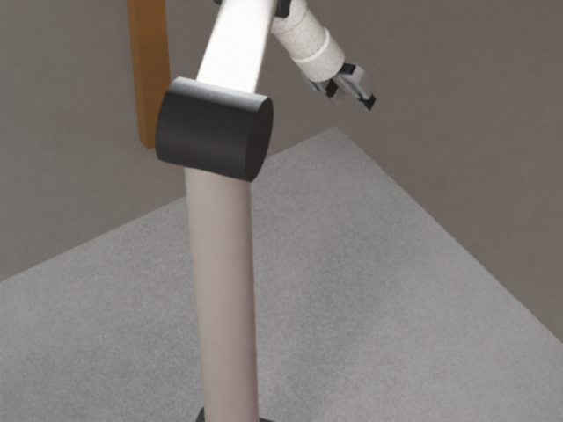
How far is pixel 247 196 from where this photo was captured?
1.431 meters

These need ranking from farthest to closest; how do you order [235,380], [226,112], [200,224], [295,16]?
[295,16]
[235,380]
[200,224]
[226,112]

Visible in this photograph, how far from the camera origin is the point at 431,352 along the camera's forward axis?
6.902 feet

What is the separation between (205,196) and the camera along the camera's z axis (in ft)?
4.618

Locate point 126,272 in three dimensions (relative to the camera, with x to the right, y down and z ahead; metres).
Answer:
(-0.230, 0.092, 2.209)

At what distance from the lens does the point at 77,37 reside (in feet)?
12.295

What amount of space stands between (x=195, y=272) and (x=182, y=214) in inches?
31.05

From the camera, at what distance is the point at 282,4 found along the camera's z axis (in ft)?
5.828

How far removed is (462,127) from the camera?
3512 mm

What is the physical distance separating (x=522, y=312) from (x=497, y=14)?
1.790m

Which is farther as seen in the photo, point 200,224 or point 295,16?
point 295,16

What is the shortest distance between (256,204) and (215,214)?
2.903 ft

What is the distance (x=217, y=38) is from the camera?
1.532 meters

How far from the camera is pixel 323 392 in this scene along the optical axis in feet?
6.739

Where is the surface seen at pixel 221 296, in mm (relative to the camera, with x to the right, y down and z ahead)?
(-61, 87, 1513)

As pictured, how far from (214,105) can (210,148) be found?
1.54 inches

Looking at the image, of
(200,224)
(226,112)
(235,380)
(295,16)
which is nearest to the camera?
(226,112)

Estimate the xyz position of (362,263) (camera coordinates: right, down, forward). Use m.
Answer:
(0.121, 0.078, 2.222)

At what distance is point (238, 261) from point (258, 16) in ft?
0.935

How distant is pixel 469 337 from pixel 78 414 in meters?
0.560

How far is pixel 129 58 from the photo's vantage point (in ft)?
12.106

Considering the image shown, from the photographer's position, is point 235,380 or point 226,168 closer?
point 226,168

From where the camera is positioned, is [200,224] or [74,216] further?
[74,216]
